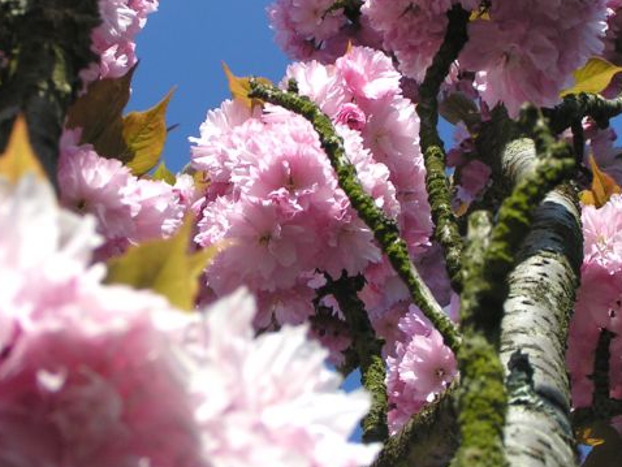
As the crow flies, the green leaf located at (164, 267) to the tree branch located at (439, 147) is 497 mm.
From the lens, the small branch fork located at (21, 26) is about 637 mm away.
Of the two, the tree branch located at (439, 147) and the green leaf located at (164, 267), the farther is the tree branch.
